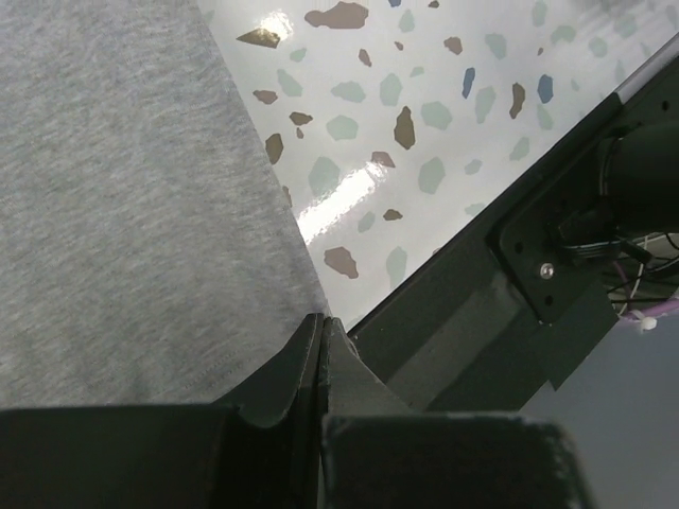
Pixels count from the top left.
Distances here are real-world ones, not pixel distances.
Question: Say how far the spot at (375, 395) is from the spot at (94, 370).
Answer: 125 mm.

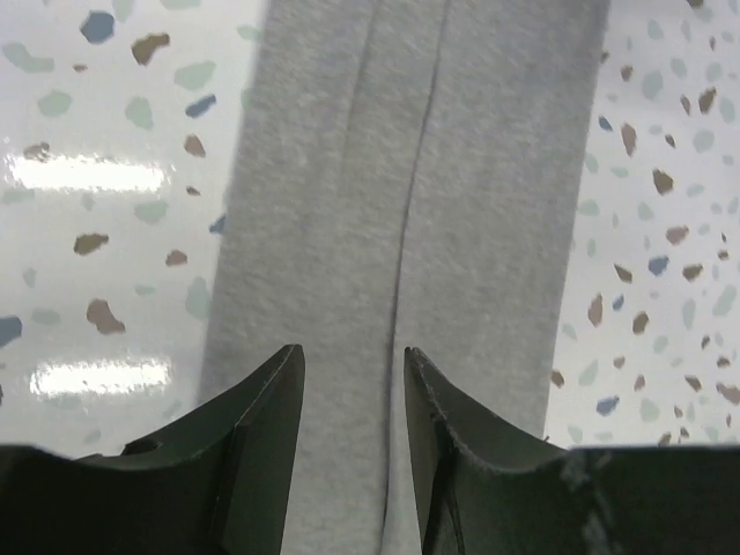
Question: Say how far the spot at (651, 385) is from the spot at (526, 61).
Answer: 234 mm.

